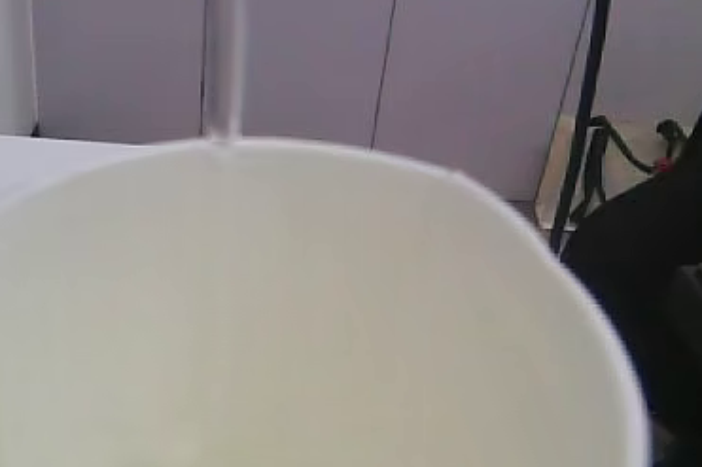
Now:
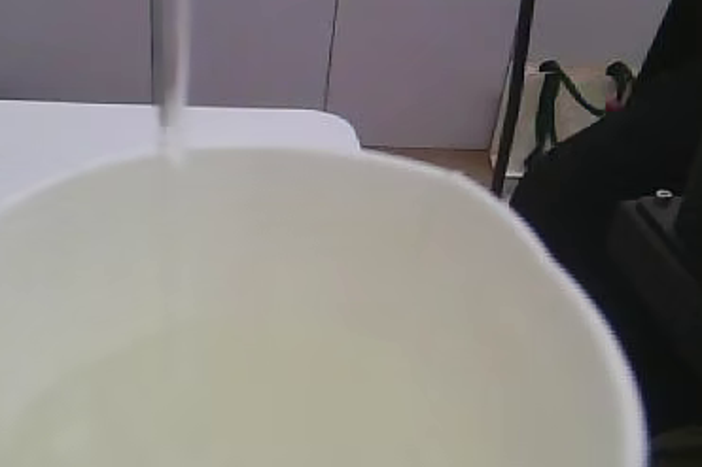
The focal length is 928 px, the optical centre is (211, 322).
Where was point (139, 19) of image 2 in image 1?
[190, 61]
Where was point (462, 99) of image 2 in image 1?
[509, 150]
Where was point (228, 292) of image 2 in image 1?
[302, 348]
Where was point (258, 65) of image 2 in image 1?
[305, 109]
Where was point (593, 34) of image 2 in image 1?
[644, 92]
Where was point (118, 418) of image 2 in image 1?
out of view
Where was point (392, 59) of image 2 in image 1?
[440, 109]
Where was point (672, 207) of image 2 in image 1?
out of view
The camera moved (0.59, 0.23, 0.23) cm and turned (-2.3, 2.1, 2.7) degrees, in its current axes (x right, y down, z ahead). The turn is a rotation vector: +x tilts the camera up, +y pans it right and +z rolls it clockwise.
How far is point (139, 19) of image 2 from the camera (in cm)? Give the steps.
In image 1: (190, 61)
Lens distortion: small
Corrected for the turn = (190, 61) rotated by (2.3, -2.1, -2.7) degrees = (142, 22)
Parallax in x = 142 - 139 = 3 px, too small to triangulate
Depth: about 160.5 cm
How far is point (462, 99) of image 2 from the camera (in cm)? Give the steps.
In image 1: (509, 150)
Lens distortion: small
Corrected for the turn = (509, 150) rotated by (2.3, -2.1, -2.7) degrees = (465, 100)
Parallax in x = 465 - 462 = 3 px, too small to triangulate
Depth: about 168.8 cm
